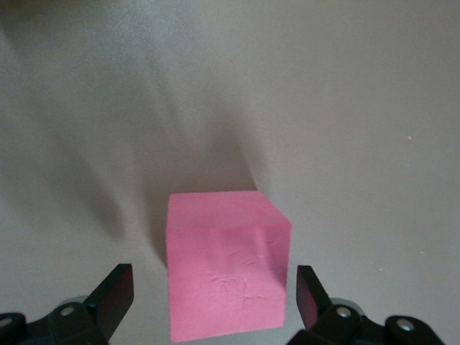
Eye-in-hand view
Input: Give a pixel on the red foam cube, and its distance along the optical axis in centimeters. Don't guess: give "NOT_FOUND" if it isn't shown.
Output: (x=224, y=282), 12.8 cm
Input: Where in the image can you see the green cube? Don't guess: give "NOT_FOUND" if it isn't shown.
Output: NOT_FOUND
